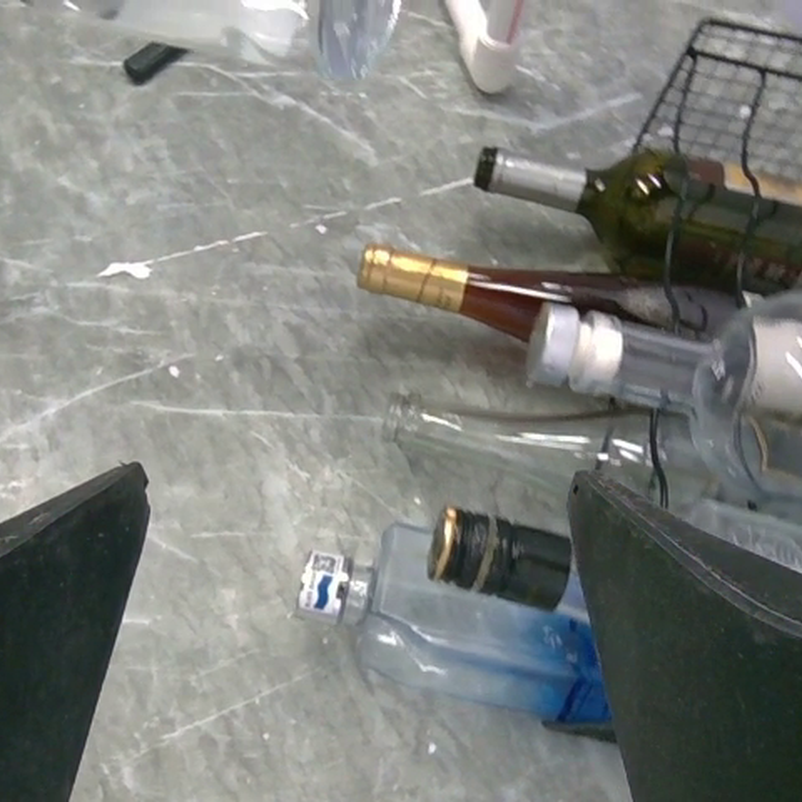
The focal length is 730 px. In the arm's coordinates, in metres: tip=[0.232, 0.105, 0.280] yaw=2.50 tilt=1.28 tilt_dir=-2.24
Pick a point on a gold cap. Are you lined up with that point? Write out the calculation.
Gold cap: pixel (400, 274)
Spot straight below the gripper: (342, 613)
Offset right in the picture ≈ 0.030 m
Offset up in the picture ≈ 0.191 m
Picture right, in the arm's axes = (cos(yaw), sin(yaw)) = (cos(2.50), sin(2.50)) = (-0.801, 0.598)
Picture up, in the arm's axes = (-sin(yaw), cos(yaw)) = (-0.598, -0.801)
Move = offset right × picture right + offset up × picture up = 0.030 × (-0.801, 0.598) + 0.191 × (-0.598, -0.801) = (-0.138, -0.135) m
New position = tip + move = (0.232, 0.105) + (-0.138, -0.135) = (0.094, -0.030) m
Distance to move = √((-0.138)² + (-0.135)²) = 0.193 m
Lined up (within 0.02 m)? 0.193 ≥ 0.02, so no
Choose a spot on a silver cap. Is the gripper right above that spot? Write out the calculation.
Silver cap: pixel (557, 321)
Spot straight below the gripper: (342, 613)
Offset right in the picture ≈ 0.083 m
Offset up in the picture ≈ 0.102 m
Picture right, in the arm's axes = (cos(yaw), sin(yaw)) = (cos(2.50), sin(2.50)) = (-0.801, 0.598)
Picture up, in the arm's axes = (-sin(yaw), cos(yaw)) = (-0.598, -0.801)
Move = offset right × picture right + offset up × picture up = 0.083 × (-0.801, 0.598) + 0.102 × (-0.598, -0.801) = (-0.127, -0.032) m
New position = tip + move = (0.232, 0.105) + (-0.127, -0.032) = (0.105, 0.073) m
Distance to move = √((-0.127)² + (-0.032)²) = 0.131 m
Lined up (within 0.02 m)? 0.131 ≥ 0.02, so no
